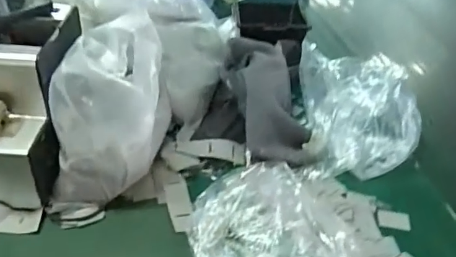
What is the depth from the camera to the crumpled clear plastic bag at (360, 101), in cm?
58.0
